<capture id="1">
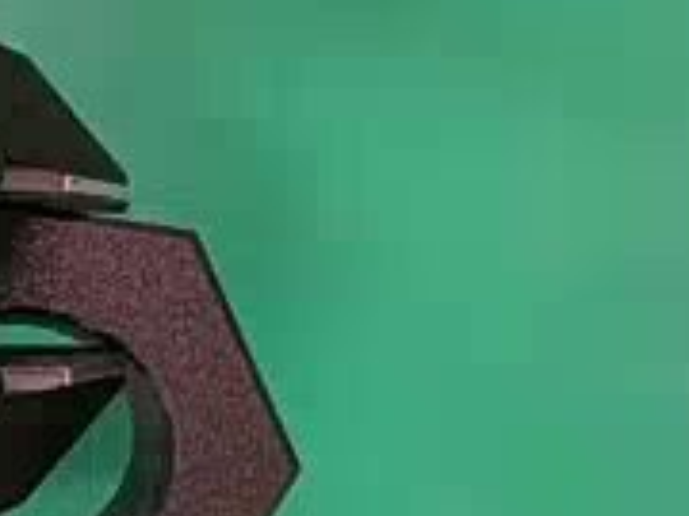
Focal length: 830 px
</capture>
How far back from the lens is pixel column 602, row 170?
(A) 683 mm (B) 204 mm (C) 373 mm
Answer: (C)
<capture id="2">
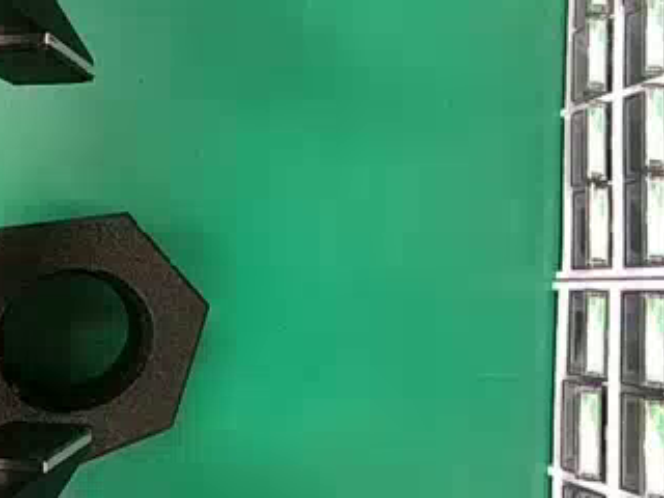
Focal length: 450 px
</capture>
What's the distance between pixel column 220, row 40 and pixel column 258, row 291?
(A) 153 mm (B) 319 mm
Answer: (A)
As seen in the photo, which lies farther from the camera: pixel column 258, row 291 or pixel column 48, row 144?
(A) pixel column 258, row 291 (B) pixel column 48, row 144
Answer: (A)
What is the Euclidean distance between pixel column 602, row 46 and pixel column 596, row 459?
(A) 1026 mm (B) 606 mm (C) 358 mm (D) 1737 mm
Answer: (C)
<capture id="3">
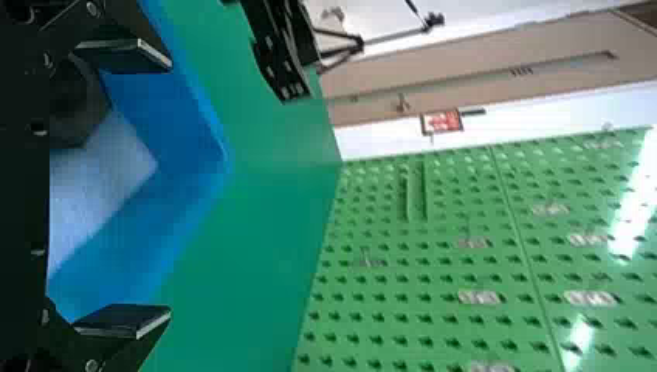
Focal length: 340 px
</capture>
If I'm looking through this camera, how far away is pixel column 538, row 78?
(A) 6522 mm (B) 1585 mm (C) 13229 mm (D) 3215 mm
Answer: (B)
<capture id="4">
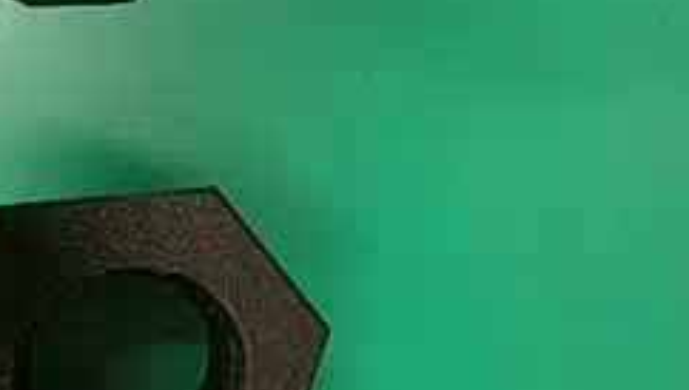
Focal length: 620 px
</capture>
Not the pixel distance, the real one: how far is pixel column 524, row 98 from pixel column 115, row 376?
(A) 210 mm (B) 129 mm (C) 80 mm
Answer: (A)
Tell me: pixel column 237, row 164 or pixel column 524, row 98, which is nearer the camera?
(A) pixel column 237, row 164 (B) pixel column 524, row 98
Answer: (A)
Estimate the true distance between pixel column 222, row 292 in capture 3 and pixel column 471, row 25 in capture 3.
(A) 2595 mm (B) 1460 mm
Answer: (A)
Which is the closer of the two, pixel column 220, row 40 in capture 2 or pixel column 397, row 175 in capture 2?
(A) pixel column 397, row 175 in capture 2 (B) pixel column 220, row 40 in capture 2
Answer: (B)
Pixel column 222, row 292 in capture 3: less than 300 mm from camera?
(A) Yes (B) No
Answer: (B)
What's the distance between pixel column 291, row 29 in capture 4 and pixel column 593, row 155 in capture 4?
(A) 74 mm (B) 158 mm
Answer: (B)
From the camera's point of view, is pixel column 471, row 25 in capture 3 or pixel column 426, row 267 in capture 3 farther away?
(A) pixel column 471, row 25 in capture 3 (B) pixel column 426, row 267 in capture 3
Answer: (A)
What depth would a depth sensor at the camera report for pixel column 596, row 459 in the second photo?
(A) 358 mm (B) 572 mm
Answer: (A)
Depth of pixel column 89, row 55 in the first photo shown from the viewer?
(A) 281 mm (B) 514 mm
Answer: (A)
